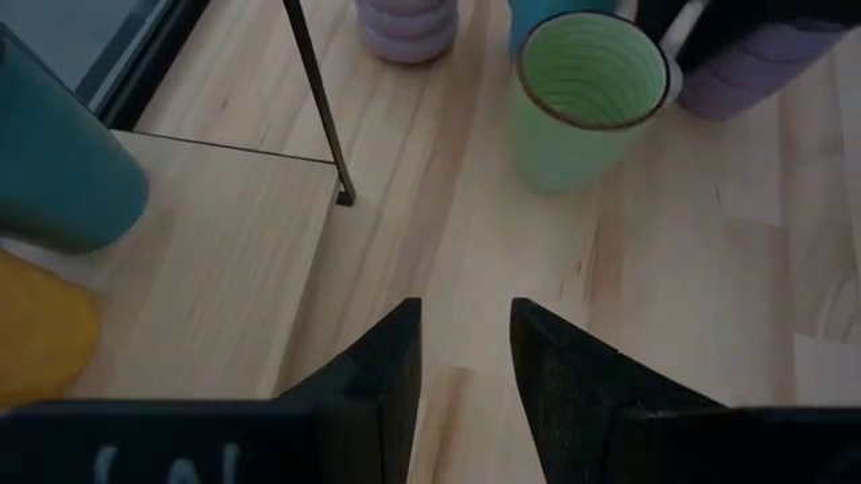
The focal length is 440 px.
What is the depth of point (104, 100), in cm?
33.8
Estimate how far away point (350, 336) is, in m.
0.298
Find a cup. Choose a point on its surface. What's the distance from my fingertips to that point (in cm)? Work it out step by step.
Where the fingertips would meet: at (474, 322), depth ≈ 11.0 cm
Cup: at (589, 86), depth ≈ 29.6 cm
Forward = object depth − fingertip depth = 29.6 − 11.0 = 18.6 cm
Right of the fingertips ≈ 9.6 cm
Down from the fingertips ≈ -12.8 cm
Total distance = √(forward² + right² + down²) = √(18.6² + 9.6² + (-12.8)²) = 24.5 cm
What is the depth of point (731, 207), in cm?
33.2
